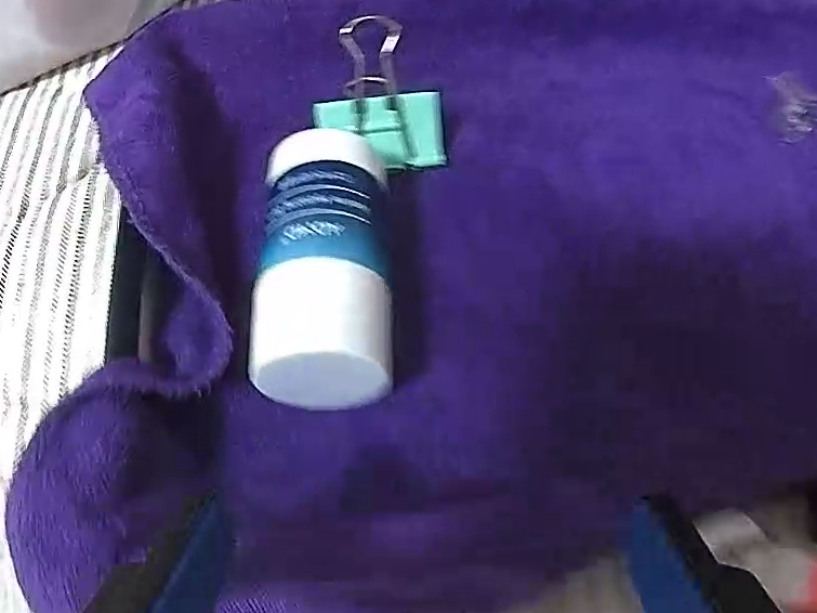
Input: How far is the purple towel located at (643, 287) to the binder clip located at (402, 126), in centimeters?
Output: 9.8 cm.
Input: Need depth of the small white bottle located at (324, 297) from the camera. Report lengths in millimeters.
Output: 164 mm.
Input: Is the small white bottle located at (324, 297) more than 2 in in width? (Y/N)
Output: N.
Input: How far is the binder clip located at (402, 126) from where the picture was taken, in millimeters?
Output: 220 mm.
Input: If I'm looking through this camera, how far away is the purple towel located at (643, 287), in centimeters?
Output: 20.8 cm.
